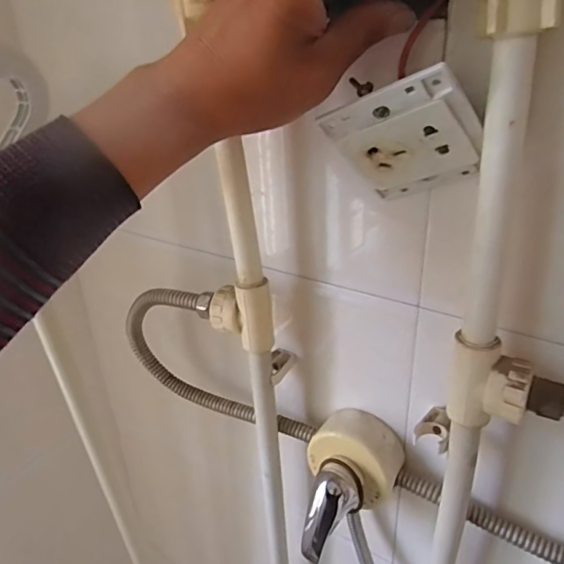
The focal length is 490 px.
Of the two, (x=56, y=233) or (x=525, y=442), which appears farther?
(x=525, y=442)

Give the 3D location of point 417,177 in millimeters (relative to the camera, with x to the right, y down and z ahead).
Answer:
(85, -65, 305)

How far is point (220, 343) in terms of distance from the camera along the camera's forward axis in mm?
538

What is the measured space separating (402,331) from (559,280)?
118mm

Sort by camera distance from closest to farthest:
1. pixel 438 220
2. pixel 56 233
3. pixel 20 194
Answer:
pixel 20 194 < pixel 56 233 < pixel 438 220

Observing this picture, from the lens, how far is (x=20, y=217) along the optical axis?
23.7 cm

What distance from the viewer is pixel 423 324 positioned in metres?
0.367

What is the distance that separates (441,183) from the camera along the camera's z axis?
12.49 inches

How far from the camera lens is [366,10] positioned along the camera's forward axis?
0.253 metres

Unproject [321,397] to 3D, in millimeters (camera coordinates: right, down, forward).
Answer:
(37, 108, 457)

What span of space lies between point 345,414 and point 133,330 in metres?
0.228

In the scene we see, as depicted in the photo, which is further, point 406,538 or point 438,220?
point 406,538

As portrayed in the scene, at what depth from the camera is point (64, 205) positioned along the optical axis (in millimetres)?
252

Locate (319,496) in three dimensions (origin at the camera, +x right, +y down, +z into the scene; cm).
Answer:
(3.1, 17.8, 40.3)

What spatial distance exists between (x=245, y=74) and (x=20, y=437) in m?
0.563

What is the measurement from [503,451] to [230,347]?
0.288m

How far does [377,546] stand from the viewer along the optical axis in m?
0.489

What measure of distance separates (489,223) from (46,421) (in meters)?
0.588

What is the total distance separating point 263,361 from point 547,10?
309mm

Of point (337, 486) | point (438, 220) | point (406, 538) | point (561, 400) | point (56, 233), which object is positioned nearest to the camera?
point (56, 233)

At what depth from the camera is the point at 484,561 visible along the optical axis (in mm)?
420

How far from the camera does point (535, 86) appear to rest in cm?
26.8

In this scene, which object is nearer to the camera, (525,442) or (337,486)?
(525,442)
